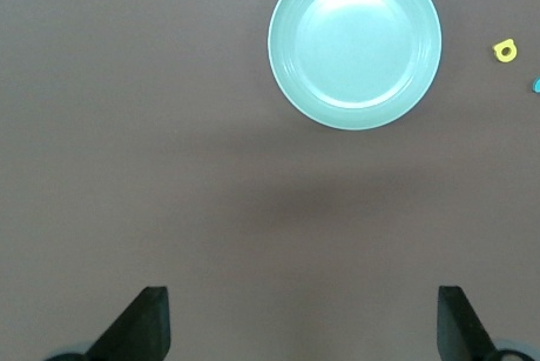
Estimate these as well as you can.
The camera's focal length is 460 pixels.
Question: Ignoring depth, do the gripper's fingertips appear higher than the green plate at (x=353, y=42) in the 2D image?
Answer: No.

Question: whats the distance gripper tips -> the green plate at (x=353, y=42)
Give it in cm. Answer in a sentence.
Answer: From the end effector fingertips to the green plate at (x=353, y=42) it is 40.6 centimetres.

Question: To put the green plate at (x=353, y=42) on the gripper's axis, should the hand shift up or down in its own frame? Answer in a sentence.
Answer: To aim directly at the green plate at (x=353, y=42), the end effector must shift, in its own frame, up.

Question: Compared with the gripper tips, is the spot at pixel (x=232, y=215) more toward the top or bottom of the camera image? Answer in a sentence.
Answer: The spot at pixel (x=232, y=215) is nearer the top of the camera image than the gripper tips.

